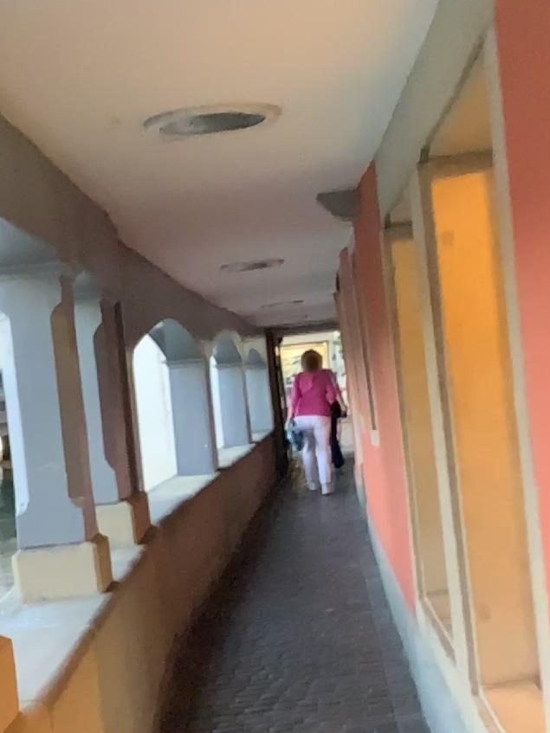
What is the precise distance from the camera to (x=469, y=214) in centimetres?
340

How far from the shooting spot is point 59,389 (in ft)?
15.4

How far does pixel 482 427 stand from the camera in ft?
11.3

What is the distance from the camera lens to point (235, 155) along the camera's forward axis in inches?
175

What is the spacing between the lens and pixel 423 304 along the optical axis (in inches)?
143
